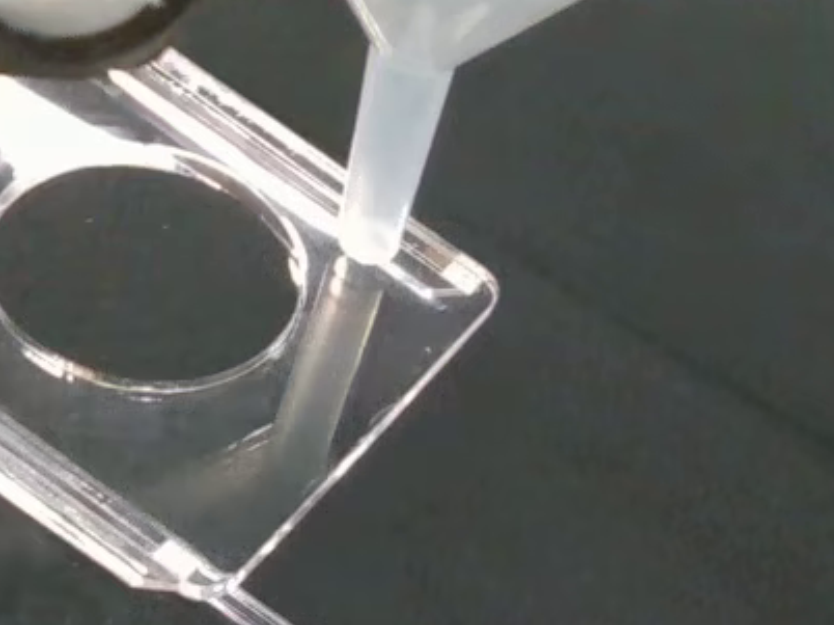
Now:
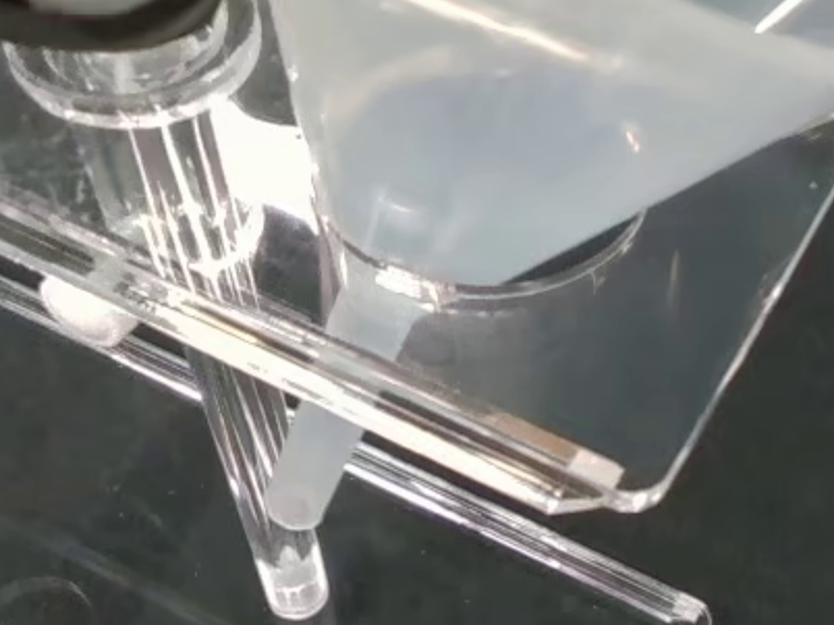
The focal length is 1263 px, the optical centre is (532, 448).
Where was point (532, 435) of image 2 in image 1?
[130, 517]
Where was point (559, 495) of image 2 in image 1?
[144, 573]
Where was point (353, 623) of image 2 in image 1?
out of view
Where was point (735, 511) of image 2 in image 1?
[389, 577]
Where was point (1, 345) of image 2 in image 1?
out of view
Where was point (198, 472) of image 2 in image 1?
out of view
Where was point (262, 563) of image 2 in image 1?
out of view
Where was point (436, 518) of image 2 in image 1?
hidden
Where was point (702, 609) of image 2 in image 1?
out of view
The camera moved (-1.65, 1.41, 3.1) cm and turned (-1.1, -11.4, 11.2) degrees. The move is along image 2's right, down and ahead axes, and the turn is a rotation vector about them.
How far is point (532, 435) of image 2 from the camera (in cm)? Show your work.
Same point in image 1: (130, 517)
Lens distortion: small
Without the rotation = (130, 517) rotated by (1.1, 11.4, -11.2) degrees = (410, 540)
Parallax in x = 410 − 532 = -122 px
Pixels from centre = 410 − 532 = -122 px
Depth = (focal length × move right − pixels from centre × move ahead) / parallax = (1263 × (-1.65) − (-122) × 3.1) / (-122) = (-2083.95 − (-378.2)) / (-122) = -1705.75 / (-122) = 14.0 cm
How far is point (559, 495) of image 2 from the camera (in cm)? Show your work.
Same point in image 1: (144, 573)
Lens distortion: small
Without the rotation = (144, 573) rotated by (1.1, 11.4, -11.2) degrees = (433, 591)
Parallax in x = 433 − 559 = -126 px
Pixels from centre = 433 − 532 = -99 px
Depth = (focal length × move right − pixels from centre × move ahead) / parallax = (1263 × (-1.65) − (-99) × 3.1) / (-126) = (-2083.95 − (-306.9)) / (-126) = -1777.05 / (-126) = 14.1 cm
